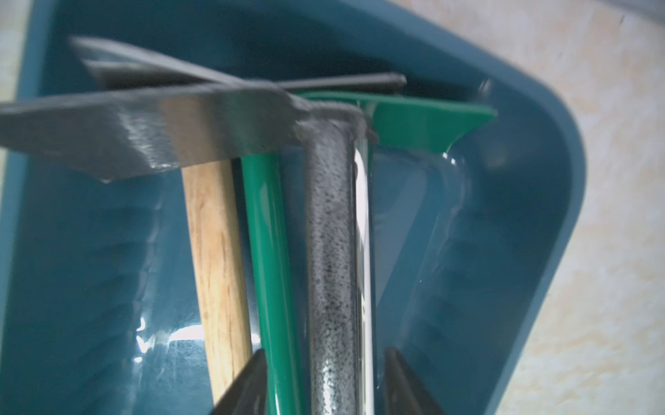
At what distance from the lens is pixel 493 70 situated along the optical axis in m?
0.105

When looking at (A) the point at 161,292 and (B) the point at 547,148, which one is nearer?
(B) the point at 547,148

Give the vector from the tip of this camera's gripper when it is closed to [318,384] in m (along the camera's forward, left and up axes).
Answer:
(0.005, 0.005, -0.017)

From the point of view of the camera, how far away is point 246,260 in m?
0.144

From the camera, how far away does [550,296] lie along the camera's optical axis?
0.697ft

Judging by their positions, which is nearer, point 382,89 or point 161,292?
point 382,89

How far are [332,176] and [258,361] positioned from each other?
70 mm

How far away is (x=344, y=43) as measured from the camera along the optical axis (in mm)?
108

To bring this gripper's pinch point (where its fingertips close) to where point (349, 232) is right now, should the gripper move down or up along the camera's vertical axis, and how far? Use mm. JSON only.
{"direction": "up", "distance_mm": 45}

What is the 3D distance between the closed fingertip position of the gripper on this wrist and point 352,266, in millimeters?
33

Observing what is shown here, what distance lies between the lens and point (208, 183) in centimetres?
12.7

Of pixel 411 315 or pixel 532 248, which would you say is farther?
pixel 411 315

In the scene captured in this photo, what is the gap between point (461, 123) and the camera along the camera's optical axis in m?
0.122

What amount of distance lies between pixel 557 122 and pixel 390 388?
132mm

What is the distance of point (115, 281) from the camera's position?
14.9 centimetres

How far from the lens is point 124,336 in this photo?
0.552ft

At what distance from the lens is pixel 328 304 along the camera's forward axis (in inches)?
3.82

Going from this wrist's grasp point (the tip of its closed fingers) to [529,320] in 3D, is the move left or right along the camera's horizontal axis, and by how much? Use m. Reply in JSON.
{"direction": "right", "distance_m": 0.108}

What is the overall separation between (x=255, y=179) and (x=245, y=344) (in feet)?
0.292

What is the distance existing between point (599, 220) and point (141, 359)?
399 millimetres

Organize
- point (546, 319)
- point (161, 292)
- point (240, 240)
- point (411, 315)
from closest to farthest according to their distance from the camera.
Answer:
1. point (240, 240)
2. point (161, 292)
3. point (411, 315)
4. point (546, 319)

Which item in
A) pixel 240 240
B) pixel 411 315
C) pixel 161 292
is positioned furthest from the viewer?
pixel 411 315

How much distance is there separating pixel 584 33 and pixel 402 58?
0.189m

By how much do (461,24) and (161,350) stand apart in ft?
1.052

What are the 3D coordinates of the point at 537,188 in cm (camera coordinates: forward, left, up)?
(12.8, -11.5, 1.5)

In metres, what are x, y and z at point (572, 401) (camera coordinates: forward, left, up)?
(0.233, -0.246, -0.173)

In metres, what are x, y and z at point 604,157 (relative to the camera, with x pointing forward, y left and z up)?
(0.197, -0.234, 0.048)
